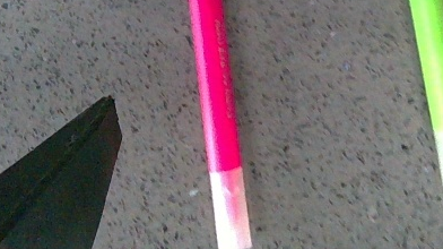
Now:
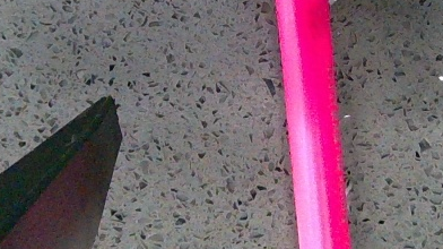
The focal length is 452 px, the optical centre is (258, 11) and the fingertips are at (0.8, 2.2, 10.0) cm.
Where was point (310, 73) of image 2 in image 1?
[209, 49]
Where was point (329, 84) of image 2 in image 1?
[221, 63]
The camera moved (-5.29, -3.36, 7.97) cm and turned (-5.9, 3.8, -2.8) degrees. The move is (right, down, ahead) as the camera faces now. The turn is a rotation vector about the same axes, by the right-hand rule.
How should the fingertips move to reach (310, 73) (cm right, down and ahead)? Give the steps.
Match in image 1: (209, 49)
Lens distortion: small
Corrected for the turn = (209, 49) rotated by (5.9, -3.8, 2.8) degrees = (178, -1)
Parallax in x = 178 − 310 = -132 px
Pixels from centre = 178 − 258 = -80 px
Depth = (focal length × move right − pixels from centre × move ahead) / parallax = (452 × (-5.29) − (-80) × 7.97) / (-132) = (-2391.08 − (-637.6)) / (-132) = -1753.48 / (-132) = 13.3 cm
Right of the camera = (x − centre x) × depth / focal length = (310 − 258) × 13.3 / 452 = 1.5 cm
Down from the camera = (y − centre y) × depth / focal length = (73 − 11) × 13.3 / 452 = 1.8 cm
From the fingertips = (right, down, depth) − fingertips = (1.5, 1.8, 13.3) − (0.8, 2.2, 10.0) = (0.7, -0.4, 3.3) cm
Between the fingers? no
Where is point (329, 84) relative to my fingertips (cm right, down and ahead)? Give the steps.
Match in image 1: (221, 63)
Lens distortion: small
Corrected for the turn = (221, 63) rotated by (5.9, -3.8, 2.8) degrees = (190, 14)
Parallax in x = 190 − 329 = -139 px
Pixels from centre = 190 − 258 = -68 px
Depth = (focal length × move right − pixels from centre × move ahead) / parallax = (452 × (-5.29) − (-68) × 7.97) / (-139) = (-2391.08 − (-541.96)) / (-139) = -1849.12 / (-139) = 13.3 cm
Right of the camera = (x − centre x) × depth / focal length = (329 − 258) × 13.3 / 452 = 2.1 cm
Down from the camera = (y − centre y) × depth / focal length = (84 − 11) × 13.3 / 452 = 2.1 cm
From the fingertips = (right, down, depth) − fingertips = (2.1, 2.1, 13.3) − (0.8, 2.2, 10.0) = (1.3, -0.1, 3.3) cm
Between the fingers? no
